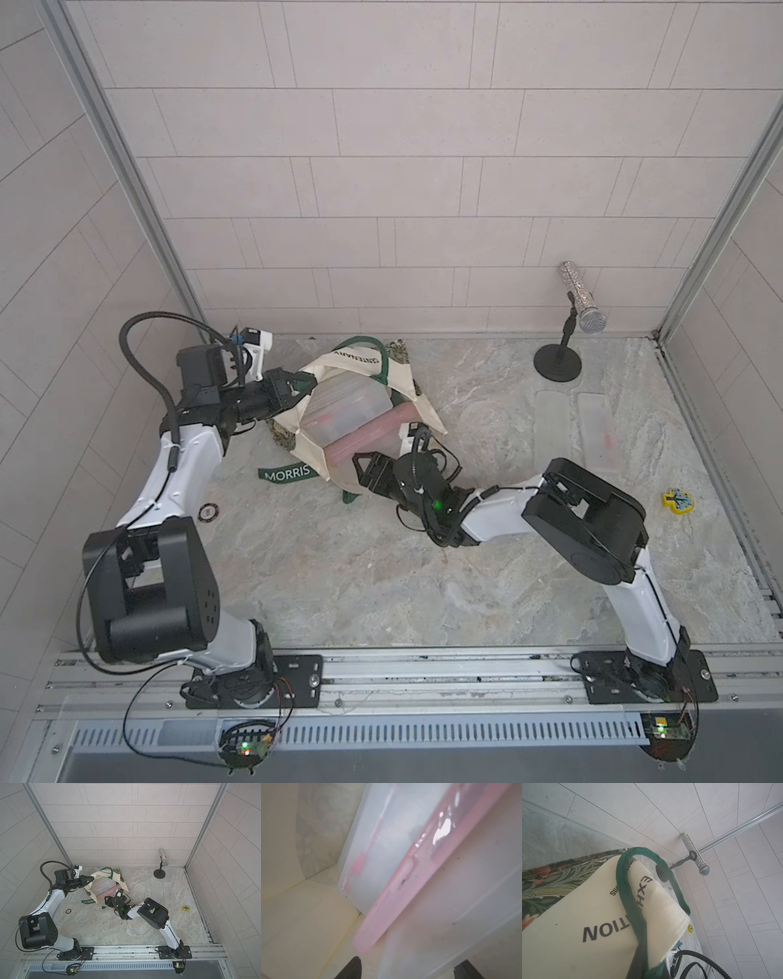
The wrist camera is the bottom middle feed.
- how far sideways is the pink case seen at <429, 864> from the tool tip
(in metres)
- 0.011 m right
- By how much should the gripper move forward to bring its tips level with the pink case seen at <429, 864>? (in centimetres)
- 0.9 cm
